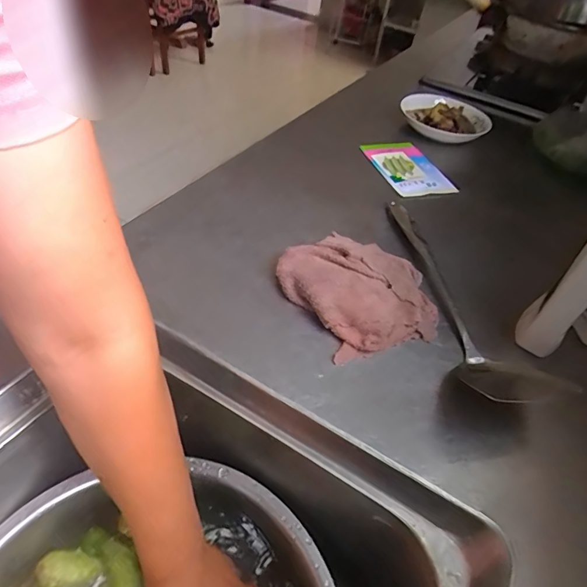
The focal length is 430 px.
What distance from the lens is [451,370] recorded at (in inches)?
17.08

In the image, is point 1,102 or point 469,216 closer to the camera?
point 1,102

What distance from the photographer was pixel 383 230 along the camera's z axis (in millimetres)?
606

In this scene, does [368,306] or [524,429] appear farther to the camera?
[368,306]

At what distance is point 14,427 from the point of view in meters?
0.371

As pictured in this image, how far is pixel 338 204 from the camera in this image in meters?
0.663

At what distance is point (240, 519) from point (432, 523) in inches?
8.02

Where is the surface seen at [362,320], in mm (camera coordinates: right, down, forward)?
(70, 28, 439)

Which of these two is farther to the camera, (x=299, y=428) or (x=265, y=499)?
(x=265, y=499)

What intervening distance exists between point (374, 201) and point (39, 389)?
50.3 cm

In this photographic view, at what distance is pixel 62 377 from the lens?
0.896 ft

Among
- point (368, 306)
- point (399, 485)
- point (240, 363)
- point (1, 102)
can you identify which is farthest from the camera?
point (368, 306)

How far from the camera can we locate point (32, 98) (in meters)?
0.188

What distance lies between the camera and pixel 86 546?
0.421 metres

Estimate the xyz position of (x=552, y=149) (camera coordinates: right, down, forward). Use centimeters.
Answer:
(47.5, -26.5, 78.5)

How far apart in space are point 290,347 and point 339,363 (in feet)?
0.170

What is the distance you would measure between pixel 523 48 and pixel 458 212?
358 mm

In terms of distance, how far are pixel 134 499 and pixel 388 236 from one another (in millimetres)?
439

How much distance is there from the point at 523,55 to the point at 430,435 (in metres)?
0.870

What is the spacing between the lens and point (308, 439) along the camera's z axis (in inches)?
15.16

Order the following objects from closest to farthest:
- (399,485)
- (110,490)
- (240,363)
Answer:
(110,490)
(399,485)
(240,363)

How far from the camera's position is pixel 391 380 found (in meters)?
0.425

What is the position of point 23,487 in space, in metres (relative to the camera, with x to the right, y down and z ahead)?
(-0.254, 0.182, 0.402)
